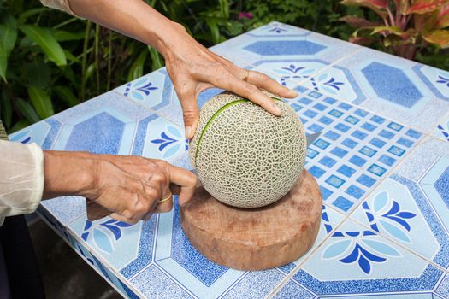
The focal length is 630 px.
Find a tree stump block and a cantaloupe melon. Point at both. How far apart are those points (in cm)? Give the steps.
Tree stump block: at (256, 228), depth ≈ 83.4 cm
Cantaloupe melon: at (247, 150), depth ≈ 78.5 cm
Offset across the image ≈ 10.4 cm
Depth offset = 83.4 - 78.5 = 4.9 cm
Straight-line distance = √(offset across the image² + depth offset²) = √(10.4² + 4.9²) = 11.5 cm
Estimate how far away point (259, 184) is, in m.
0.804
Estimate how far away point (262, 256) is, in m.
0.824
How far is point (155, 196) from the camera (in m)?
0.762
